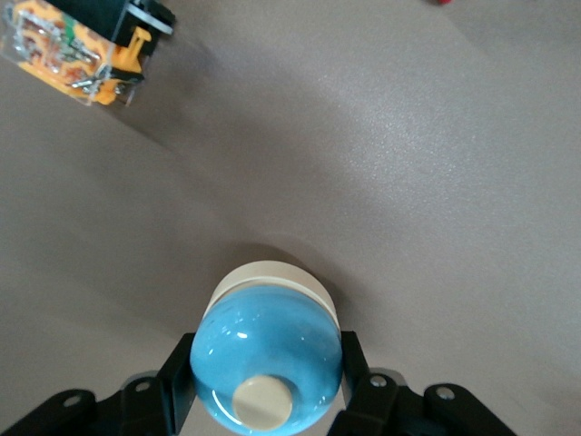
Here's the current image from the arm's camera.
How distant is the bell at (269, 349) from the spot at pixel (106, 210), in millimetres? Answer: 98 millimeters
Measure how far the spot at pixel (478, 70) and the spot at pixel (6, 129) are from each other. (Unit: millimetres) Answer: 198 millimeters
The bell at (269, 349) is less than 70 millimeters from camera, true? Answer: no
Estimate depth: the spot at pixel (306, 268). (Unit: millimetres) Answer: 162 millimeters
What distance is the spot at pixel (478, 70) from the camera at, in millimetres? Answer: 139 millimeters
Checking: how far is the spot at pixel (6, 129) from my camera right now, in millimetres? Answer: 148 millimeters
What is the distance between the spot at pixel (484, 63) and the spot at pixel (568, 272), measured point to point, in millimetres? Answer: 102 millimeters
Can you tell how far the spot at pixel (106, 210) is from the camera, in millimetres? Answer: 157 millimeters
